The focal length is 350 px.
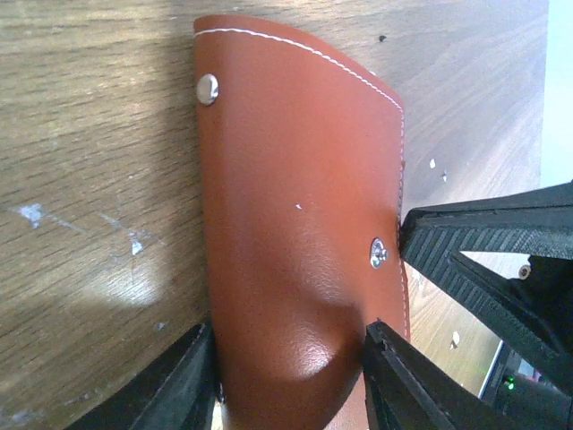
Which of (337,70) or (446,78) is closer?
(337,70)

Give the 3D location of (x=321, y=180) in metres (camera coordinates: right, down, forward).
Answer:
(0.010, -0.010, 0.092)

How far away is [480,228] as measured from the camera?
0.355 ft

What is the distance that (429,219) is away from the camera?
11.7cm

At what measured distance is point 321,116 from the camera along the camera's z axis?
0.09 m

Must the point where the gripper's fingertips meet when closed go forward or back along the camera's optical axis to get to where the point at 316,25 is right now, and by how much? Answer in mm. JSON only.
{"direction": "forward", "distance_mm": 22}

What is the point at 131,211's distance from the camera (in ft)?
0.26

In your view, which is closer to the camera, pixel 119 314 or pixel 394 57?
pixel 119 314

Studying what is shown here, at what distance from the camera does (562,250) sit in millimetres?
102

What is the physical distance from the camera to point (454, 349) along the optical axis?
0.888 feet

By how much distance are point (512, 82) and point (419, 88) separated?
0.649 ft

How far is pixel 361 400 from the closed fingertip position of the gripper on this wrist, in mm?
29

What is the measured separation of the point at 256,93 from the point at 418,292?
0.17 meters

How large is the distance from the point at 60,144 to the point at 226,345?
58 mm

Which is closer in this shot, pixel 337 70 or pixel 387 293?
pixel 337 70

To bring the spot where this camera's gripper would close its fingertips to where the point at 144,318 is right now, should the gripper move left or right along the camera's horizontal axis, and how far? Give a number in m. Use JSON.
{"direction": "left", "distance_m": 0.035}

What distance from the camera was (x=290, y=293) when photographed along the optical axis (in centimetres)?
8.6

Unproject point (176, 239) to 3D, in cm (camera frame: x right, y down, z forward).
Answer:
(-2.7, 0.5, 8.8)

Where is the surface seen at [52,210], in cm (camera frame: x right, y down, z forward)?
(-4.5, -0.2, 6.8)

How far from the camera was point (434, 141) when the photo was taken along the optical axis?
198 mm

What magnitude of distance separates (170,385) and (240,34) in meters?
0.07

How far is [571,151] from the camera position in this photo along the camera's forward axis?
1.539ft

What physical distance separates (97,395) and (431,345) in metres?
0.21

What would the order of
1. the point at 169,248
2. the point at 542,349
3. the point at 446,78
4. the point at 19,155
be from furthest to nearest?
1. the point at 446,78
2. the point at 542,349
3. the point at 169,248
4. the point at 19,155

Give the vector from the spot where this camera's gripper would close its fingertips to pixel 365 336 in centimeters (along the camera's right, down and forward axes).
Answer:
(2.3, 0.0, 0.7)

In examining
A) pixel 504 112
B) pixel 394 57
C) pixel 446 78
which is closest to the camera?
pixel 394 57

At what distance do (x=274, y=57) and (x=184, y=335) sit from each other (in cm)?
6.9
